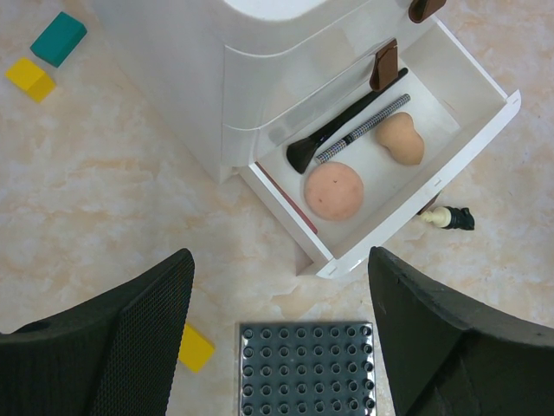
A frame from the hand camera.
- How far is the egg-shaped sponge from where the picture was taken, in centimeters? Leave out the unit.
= 36.6
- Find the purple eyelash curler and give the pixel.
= Not in frame.
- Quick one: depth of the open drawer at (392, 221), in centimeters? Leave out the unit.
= 30.9
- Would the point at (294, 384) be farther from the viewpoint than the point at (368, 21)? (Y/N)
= Y.
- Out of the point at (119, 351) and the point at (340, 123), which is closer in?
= point at (119, 351)
